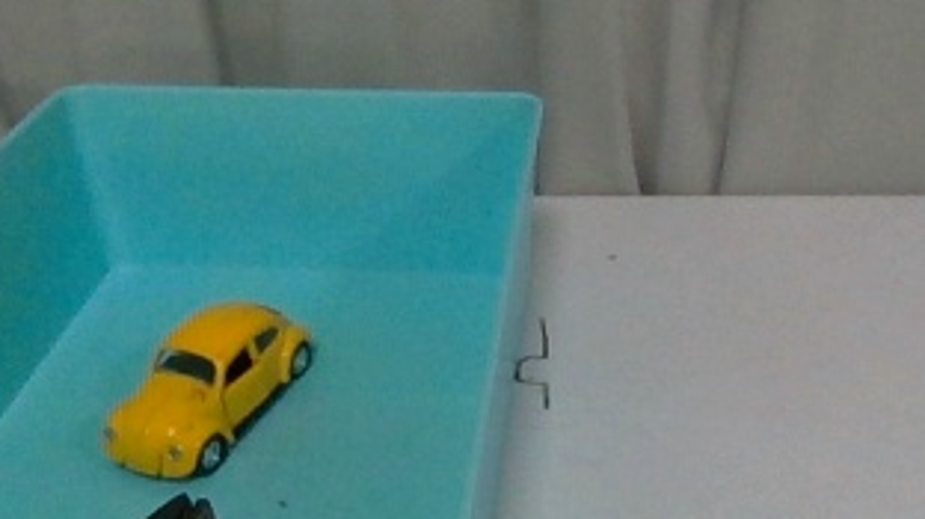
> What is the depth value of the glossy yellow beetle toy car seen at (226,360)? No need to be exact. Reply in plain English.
The distance from the camera to the glossy yellow beetle toy car seen at (226,360) is 47cm.
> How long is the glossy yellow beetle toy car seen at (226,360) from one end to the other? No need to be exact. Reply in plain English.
The physical length of the glossy yellow beetle toy car seen at (226,360) comes to roughly 8cm.
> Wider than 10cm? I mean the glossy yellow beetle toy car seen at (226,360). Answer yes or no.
No
